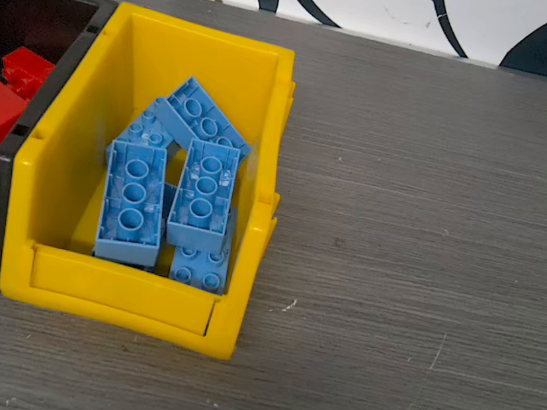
Q1. Do you think the yellow container at (151,50) is too wide for the gripper fingers if they open to 70 millimeters?
A1. Yes

Q2. Left or right: in which direction does the blue brick at (187,111) need to move to be horizontally centred, with the camera kept still?
A2. Right

Q3. From the yellow container at (151,50), in which camera directions and by how much does the blue brick at (187,111) lie? Left/right, up/down, forward/back please.
A3. 25 millimeters to the right, 40 millimeters down and 6 millimeters back

